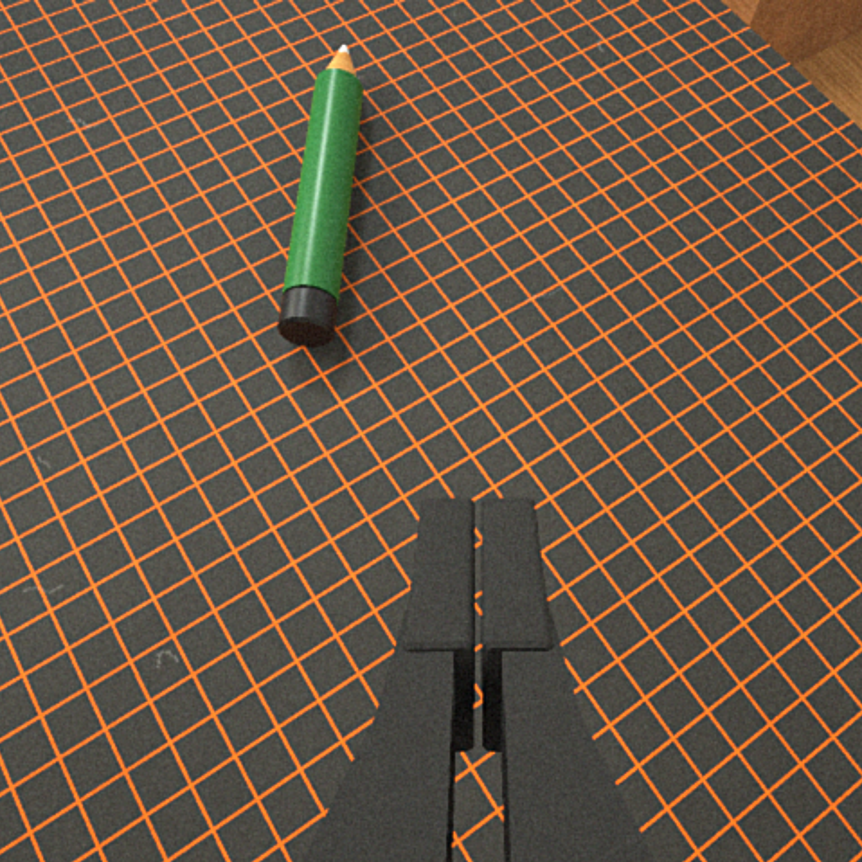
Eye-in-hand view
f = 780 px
<question>Which way is the marker from the fingertips, left or right, and how far?</question>
<answer>Left 45mm.</answer>
<question>Estimate the distance between the camera and the marker.</question>
<answer>231mm.</answer>
<question>Gripper needs to go left or right to reach point (855, 278)?</question>
<answer>Right.</answer>
<question>How far away is point (583, 418) from the hand's fingertips?</question>
<answer>122mm.</answer>
<question>Is the gripper going to be short of point (855, 278) even after moving 100mm in the direction it points?</question>
<answer>Yep.</answer>
